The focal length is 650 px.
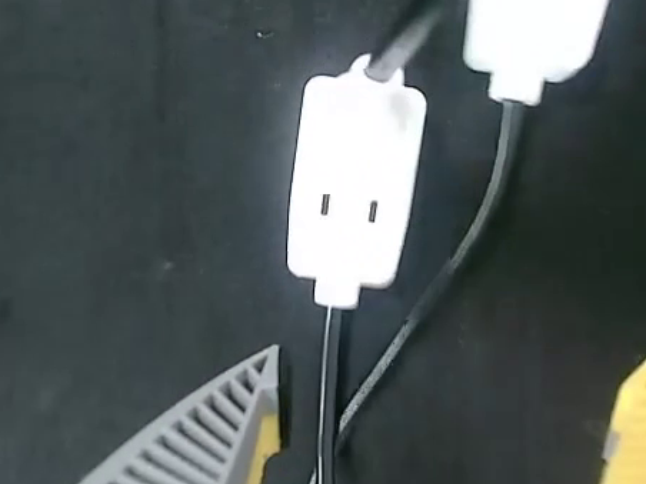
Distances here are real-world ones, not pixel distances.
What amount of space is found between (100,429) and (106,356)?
21 millimetres

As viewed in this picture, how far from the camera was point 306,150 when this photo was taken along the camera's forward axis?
0.151 metres

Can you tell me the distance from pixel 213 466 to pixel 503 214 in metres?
0.105

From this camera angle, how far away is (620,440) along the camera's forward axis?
96 mm

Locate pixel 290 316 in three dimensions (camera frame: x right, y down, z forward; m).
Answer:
(-0.009, 0.020, 0.175)

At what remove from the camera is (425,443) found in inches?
6.95

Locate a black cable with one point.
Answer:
(329, 417)

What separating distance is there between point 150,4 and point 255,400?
0.364 ft

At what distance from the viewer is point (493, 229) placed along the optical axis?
0.170 m

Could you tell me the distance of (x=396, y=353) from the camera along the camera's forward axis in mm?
174

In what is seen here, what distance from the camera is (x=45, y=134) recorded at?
0.572ft

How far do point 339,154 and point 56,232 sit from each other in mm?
83

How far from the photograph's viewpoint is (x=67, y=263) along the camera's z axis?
0.583ft

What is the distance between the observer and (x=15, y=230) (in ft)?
0.583

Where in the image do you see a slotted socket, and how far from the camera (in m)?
(353, 196), 0.151 m

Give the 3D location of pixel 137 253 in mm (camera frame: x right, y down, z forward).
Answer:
(-50, 3, 176)
